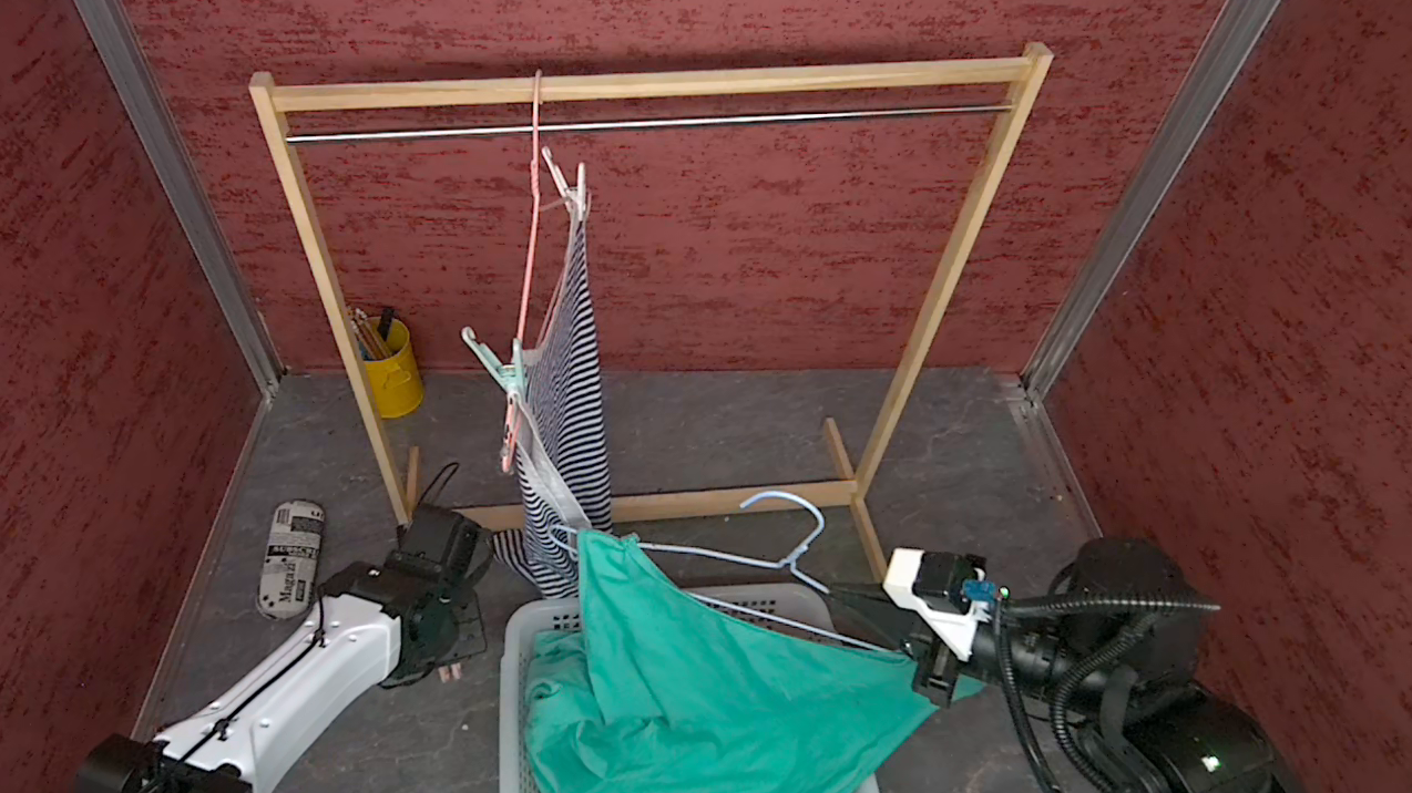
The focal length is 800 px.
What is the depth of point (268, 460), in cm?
113.3
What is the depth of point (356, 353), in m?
0.789
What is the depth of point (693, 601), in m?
0.707
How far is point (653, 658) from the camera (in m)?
0.768
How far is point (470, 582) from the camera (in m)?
0.755
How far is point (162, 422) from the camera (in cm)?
98.2
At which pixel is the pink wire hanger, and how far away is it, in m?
(508, 440), 0.592 m
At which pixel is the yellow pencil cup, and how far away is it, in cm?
(397, 392), 113.3 cm
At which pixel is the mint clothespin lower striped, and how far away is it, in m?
(512, 377), 0.607 m
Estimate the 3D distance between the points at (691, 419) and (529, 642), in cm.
45.5
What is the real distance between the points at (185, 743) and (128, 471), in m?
0.577
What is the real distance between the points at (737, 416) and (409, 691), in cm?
59.6
